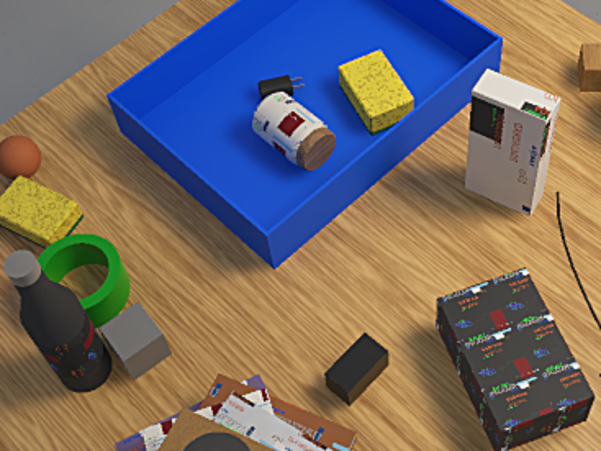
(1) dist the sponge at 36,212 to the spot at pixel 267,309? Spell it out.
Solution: One foot
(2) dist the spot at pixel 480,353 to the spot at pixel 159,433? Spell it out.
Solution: One foot
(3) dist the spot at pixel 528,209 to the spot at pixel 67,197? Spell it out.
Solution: Two feet
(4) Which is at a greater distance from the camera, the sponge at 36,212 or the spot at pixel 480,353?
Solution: The sponge at 36,212
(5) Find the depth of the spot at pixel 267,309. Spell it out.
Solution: Four feet
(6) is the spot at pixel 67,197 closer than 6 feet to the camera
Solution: Yes
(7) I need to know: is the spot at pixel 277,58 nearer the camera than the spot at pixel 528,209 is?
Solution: No
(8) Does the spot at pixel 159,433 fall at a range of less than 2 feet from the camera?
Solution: No
